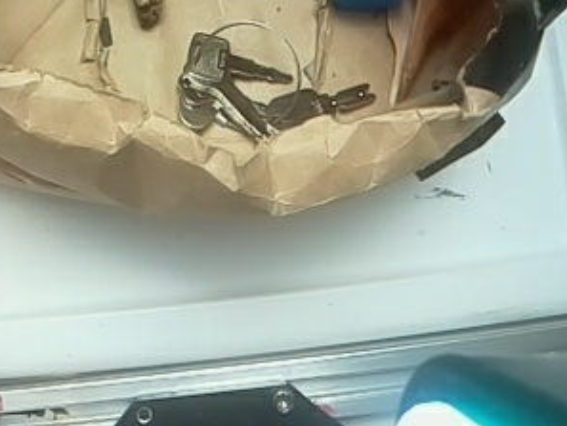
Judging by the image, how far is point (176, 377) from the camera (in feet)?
0.933

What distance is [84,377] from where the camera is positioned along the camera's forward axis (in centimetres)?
27.7

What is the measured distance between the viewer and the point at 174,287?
0.283 meters

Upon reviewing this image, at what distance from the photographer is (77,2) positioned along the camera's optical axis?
0.288 meters

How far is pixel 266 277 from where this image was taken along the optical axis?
0.291m

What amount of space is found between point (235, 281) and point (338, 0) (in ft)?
0.449

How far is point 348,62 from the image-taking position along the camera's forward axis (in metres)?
0.308

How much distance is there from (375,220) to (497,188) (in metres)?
0.060

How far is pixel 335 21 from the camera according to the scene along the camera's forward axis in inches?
12.11

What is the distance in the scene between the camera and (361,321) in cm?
29.8

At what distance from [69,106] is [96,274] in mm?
117

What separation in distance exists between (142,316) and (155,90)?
0.346ft

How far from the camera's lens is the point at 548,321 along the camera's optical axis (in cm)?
32.1

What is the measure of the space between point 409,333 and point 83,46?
0.201 meters

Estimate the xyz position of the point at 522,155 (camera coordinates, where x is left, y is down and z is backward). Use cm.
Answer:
(-11.1, -2.7, -31.8)

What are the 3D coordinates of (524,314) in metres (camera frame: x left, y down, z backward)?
(-0.110, 0.046, -0.314)

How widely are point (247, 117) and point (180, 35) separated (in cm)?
5.2

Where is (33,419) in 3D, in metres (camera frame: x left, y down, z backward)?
(0.111, 0.095, -0.272)
